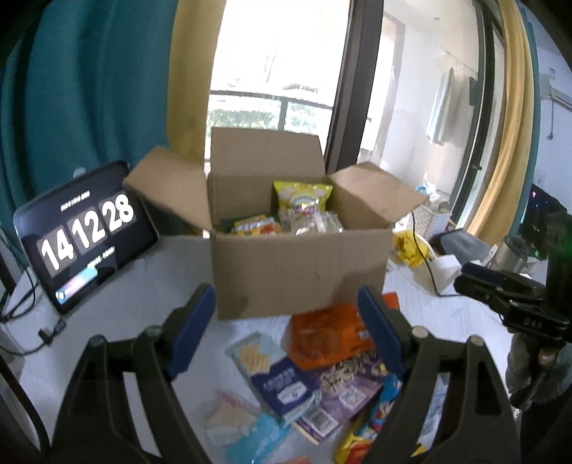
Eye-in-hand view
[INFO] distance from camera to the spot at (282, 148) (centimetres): 47.3
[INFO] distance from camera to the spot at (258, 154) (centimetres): 45.2
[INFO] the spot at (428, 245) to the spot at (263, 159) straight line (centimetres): 44.1
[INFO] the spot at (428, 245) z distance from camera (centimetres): 45.2
